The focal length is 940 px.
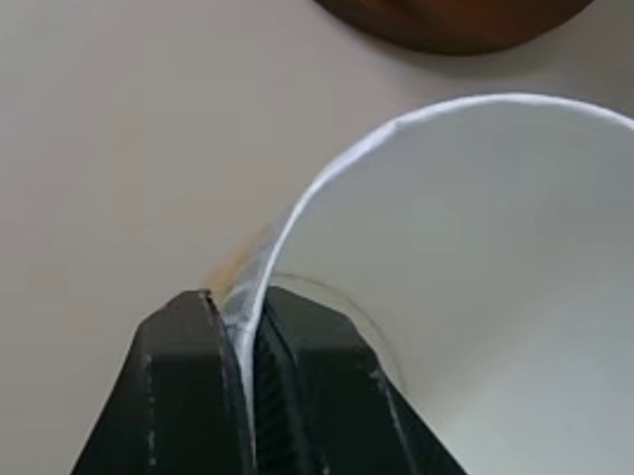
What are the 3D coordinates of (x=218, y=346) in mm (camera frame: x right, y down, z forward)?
(-8, 9, 77)

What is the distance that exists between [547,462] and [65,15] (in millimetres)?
128

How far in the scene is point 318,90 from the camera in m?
0.217

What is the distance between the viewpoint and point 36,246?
186 mm

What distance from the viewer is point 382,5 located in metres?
0.214

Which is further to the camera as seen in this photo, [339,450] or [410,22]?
[410,22]

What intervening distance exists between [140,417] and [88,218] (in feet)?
0.417

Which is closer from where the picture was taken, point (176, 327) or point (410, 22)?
point (176, 327)

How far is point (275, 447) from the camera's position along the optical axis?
74 millimetres

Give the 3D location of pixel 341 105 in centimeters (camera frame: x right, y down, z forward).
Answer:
(0.5, -3.0, 21.9)

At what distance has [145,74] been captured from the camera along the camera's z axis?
0.200 m

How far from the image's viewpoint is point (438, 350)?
157 millimetres

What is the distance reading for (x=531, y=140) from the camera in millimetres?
104

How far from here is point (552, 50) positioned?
0.245 m

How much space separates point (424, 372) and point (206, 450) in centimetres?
9.9

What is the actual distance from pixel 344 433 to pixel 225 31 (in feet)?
0.503

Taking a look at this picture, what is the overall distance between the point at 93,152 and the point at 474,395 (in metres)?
0.091

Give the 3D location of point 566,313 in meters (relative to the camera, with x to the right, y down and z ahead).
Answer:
(0.032, 0.010, 0.130)

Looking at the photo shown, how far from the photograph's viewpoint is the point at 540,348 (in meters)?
0.138

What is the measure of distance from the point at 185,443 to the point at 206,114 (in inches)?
5.67

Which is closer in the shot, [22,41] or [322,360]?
[322,360]
